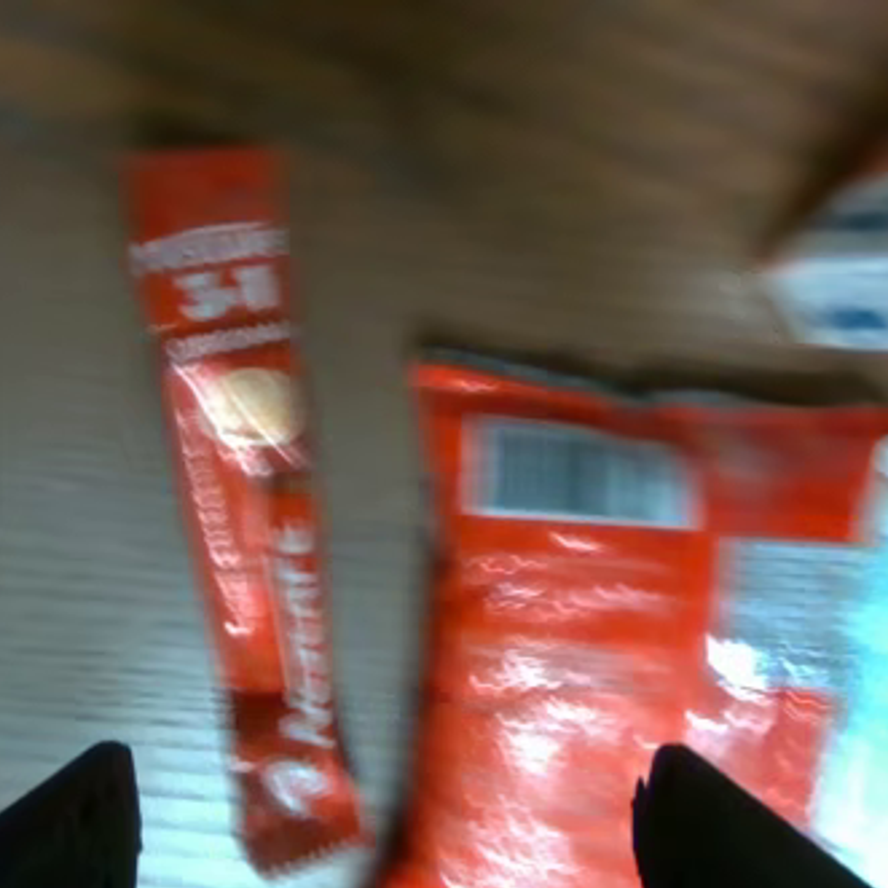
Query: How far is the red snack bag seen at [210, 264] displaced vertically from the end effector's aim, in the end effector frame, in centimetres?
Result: 3.4 centimetres up.
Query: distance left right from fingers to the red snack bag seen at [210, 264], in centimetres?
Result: Just about 3.4 centimetres to the left.
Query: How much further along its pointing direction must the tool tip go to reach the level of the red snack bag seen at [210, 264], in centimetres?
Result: 10.9 centimetres or so.
